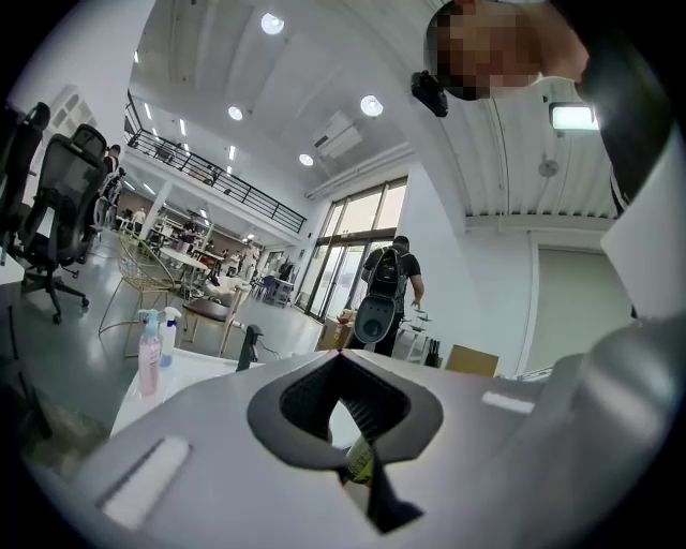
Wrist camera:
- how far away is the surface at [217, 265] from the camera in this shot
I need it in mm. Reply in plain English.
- The camera is separated from the surface at [217, 265] by 3284 mm.
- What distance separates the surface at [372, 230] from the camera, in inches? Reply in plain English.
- In this image, the depth of the surface at [372, 230] is roughly 159.4 in.
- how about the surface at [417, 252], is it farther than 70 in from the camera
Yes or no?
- Yes.
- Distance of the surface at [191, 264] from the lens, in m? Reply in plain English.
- The camera is separated from the surface at [191, 264] by 1.166 m.
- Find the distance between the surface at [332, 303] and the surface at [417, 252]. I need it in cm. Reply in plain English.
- Measured in 3D, the distance from the surface at [332, 303] to the surface at [417, 252] is 249.2 cm.
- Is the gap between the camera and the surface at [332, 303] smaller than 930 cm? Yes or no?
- Yes.
